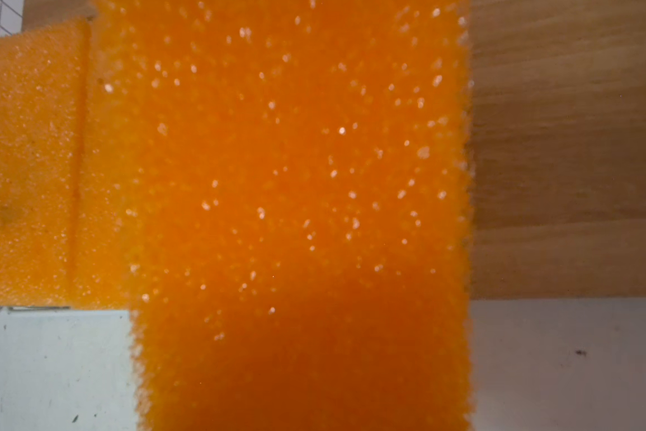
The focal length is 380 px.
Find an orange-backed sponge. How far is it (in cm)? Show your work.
Position in the image: (14, 211)
Edges: (6, 304), (29, 32)
Span in pixels = √((29 - 6)² + (304 - 32)²) = 273 px
True span ≈ 11.4 cm
Depth = focal length · true span / span in pixels = 380 · 11.4 / 273 = 15.9 cm
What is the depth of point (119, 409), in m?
0.172
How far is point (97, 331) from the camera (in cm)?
18.1
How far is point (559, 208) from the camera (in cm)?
12.0
